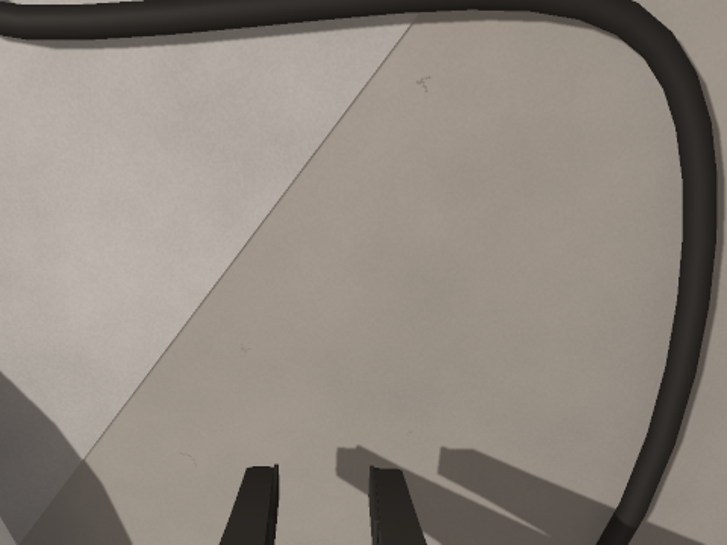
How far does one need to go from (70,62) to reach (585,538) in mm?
185

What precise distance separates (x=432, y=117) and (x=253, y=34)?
0.042m

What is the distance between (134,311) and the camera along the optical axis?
157mm

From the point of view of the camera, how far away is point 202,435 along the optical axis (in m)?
0.172

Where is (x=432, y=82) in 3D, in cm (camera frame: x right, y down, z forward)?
(1.5, -4.1, 14.1)

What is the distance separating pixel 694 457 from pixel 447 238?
0.315 feet

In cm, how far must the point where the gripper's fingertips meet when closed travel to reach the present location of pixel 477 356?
5.0

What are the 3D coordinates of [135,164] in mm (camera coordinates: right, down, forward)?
(-51, -24, 143)

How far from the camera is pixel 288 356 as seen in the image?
0.540 ft

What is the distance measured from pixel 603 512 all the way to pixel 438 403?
0.061 m

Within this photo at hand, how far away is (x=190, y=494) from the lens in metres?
0.179

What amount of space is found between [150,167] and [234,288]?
1.36 inches

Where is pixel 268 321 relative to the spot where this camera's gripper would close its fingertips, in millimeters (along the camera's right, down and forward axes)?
(-14, -36, 8)

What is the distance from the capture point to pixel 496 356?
0.168 m

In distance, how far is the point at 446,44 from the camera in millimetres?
139

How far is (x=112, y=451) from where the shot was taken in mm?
172

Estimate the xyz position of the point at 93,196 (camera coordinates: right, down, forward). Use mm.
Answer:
(-62, -18, 145)

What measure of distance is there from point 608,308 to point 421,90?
0.072 metres

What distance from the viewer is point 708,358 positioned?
172mm

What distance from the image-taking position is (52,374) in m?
0.162
